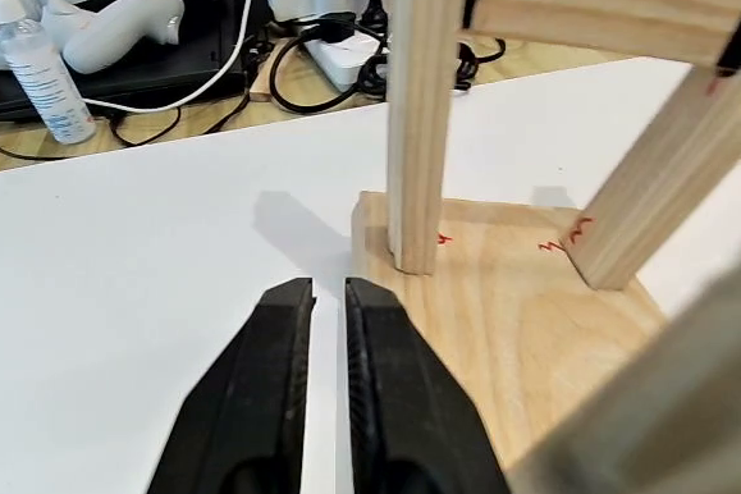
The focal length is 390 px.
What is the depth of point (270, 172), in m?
0.312
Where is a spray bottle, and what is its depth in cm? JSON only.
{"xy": [31, 55], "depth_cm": 30.7}
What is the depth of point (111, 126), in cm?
37.4
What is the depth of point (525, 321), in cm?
16.5
